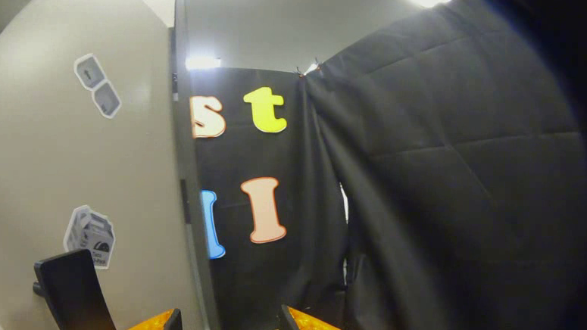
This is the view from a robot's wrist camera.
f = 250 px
the spot at column 399, row 204 distance to camera (cm)	79
d_depth(the spot at column 234, row 89, the spot at column 277, row 302) (cm)	19
the spot at column 341, row 203 depth (from camera) (cm)	105
